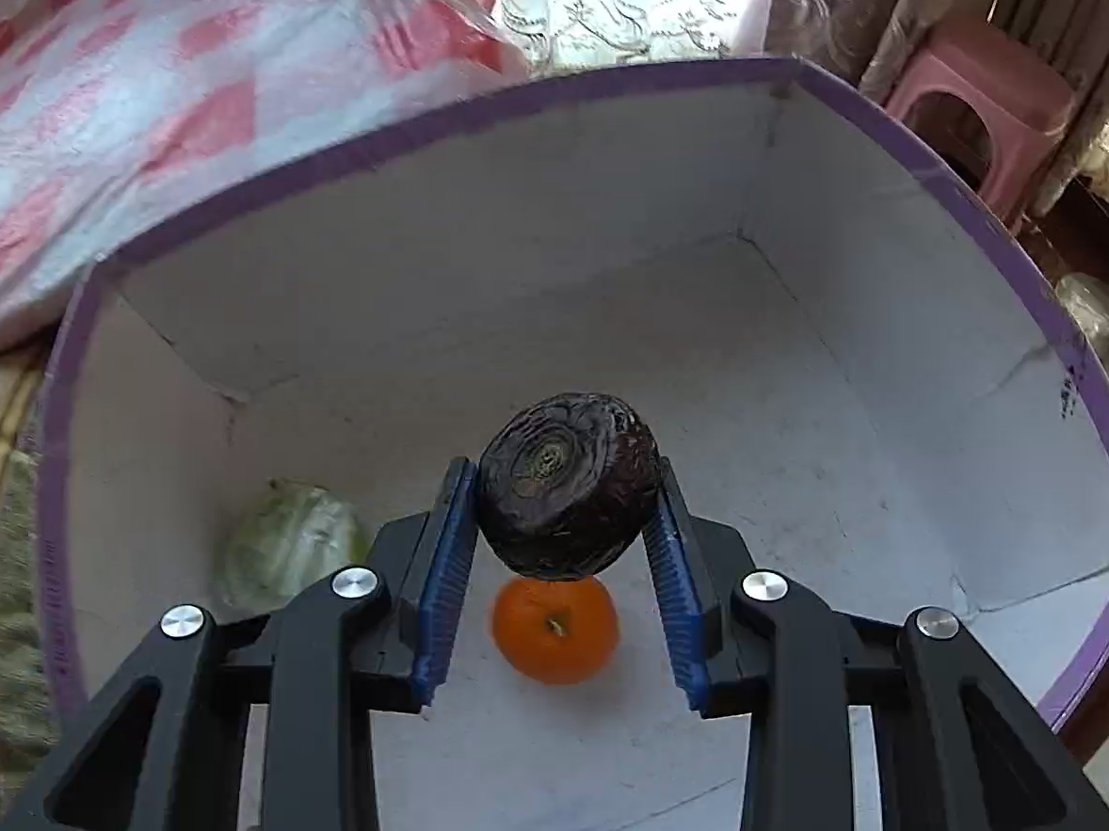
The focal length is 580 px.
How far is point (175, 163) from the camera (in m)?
0.192
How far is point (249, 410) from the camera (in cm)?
25.2
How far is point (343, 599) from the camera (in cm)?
7.3
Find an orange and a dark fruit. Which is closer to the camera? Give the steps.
Orange: at (553, 629), depth: about 17.1 cm
Dark fruit: at (568, 480), depth: about 10.2 cm
Compare the depths: 10.2 < 17.1
Closer to the camera: dark fruit
